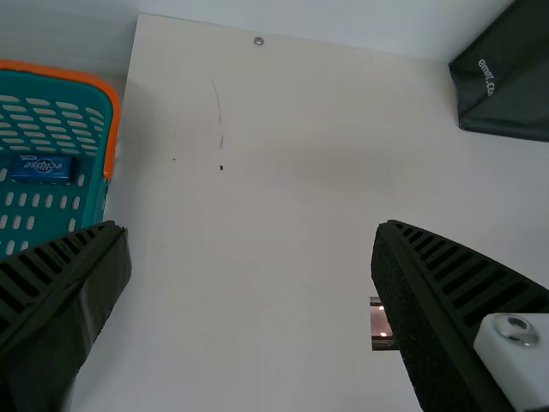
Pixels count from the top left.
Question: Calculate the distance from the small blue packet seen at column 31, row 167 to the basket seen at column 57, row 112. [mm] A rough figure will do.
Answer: That's roughly 130 millimeters.

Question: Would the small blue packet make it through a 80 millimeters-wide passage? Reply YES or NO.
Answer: YES

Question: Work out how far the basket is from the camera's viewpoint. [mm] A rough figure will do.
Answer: The camera is 417 millimeters from the basket.

